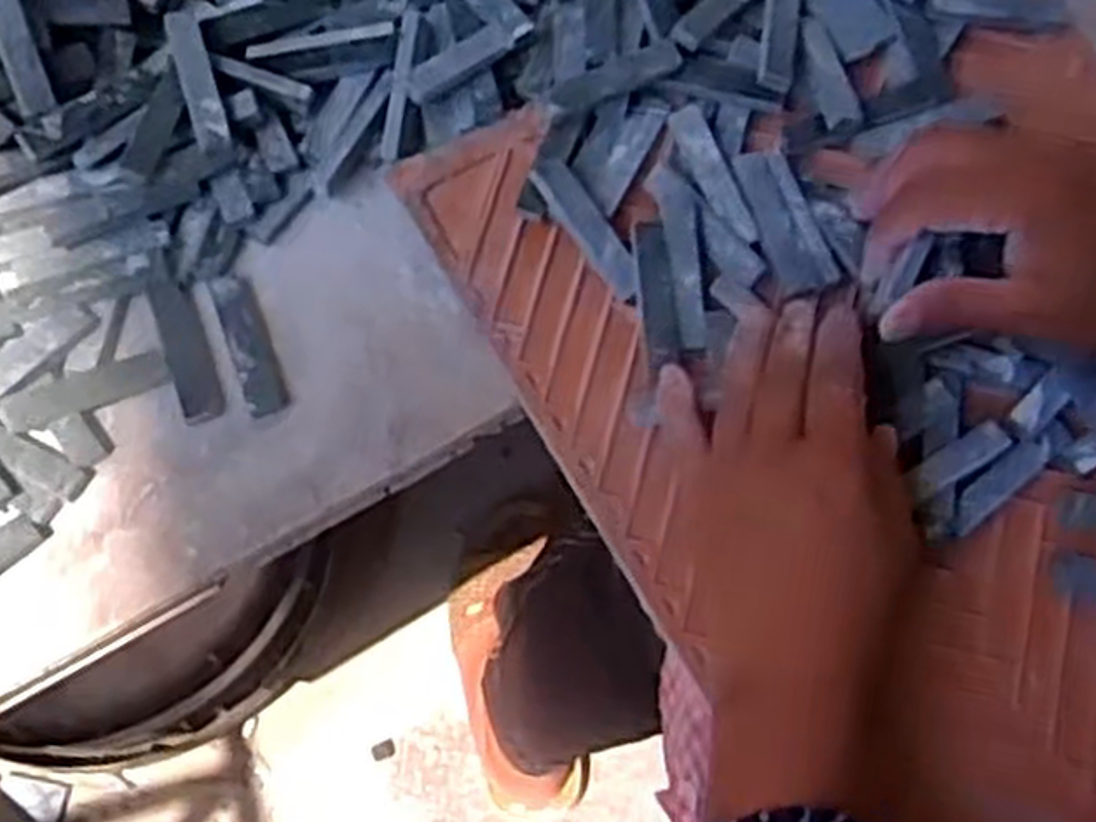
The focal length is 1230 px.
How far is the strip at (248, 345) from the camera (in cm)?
50.2
